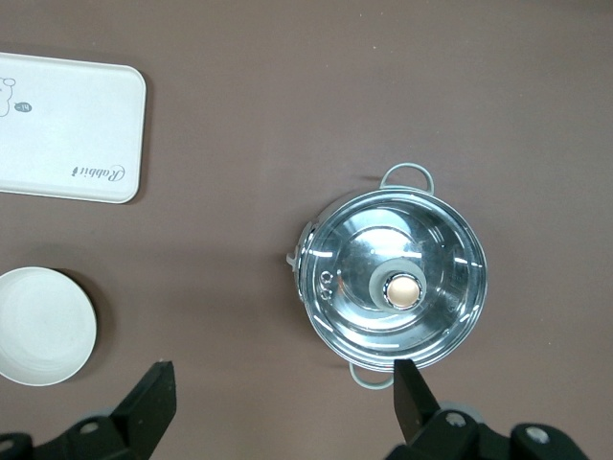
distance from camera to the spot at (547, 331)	0.613 meters
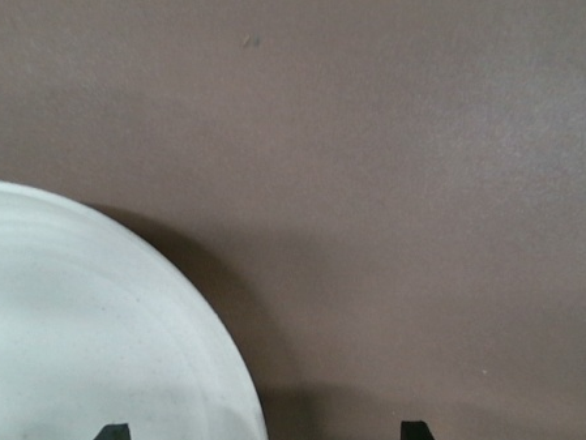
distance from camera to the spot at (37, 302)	0.184 meters
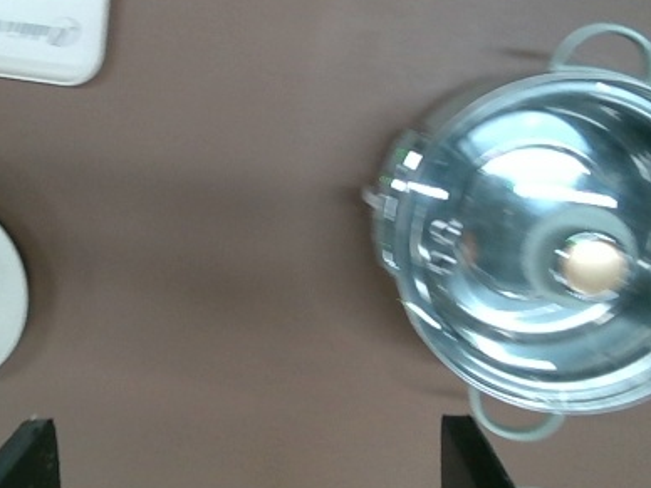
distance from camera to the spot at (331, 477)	0.653 meters
